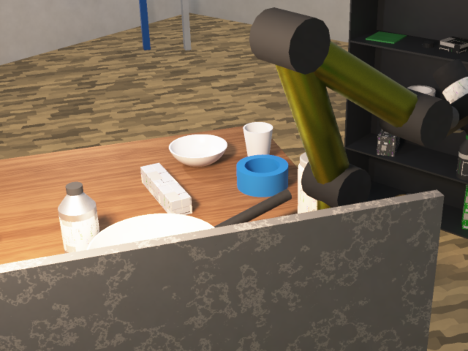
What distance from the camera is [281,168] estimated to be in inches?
59.76

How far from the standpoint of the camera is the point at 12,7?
4.497 meters

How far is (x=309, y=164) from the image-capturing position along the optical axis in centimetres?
116.9

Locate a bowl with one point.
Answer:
[198,149]

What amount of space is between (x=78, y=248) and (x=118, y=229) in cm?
8.2

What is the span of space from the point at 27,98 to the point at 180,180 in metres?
2.620

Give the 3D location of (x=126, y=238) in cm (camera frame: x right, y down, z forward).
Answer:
(-20.2, 11.8, 133.8)

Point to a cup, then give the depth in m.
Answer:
(258, 137), 1.618 m

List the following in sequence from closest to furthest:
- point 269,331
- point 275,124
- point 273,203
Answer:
point 269,331, point 273,203, point 275,124

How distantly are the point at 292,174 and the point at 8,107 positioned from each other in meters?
2.630

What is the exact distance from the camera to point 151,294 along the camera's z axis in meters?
0.976

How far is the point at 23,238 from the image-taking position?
54.55 inches

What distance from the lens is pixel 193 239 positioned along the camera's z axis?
37.71 inches

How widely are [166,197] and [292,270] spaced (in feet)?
1.564

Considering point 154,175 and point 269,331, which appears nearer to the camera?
point 269,331

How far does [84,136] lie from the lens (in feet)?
11.302

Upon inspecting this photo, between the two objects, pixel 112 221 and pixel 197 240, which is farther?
pixel 112 221

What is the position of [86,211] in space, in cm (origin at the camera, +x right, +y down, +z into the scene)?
(-26.2, 6.4, 127.0)

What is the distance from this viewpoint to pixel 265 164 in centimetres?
157.6
